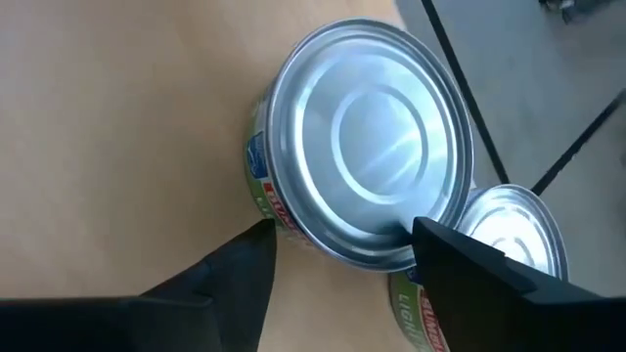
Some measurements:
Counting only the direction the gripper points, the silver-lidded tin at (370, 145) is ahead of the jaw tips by 0.006 metres.
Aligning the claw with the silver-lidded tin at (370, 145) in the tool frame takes 0.007 metres to the right and 0.029 metres up.
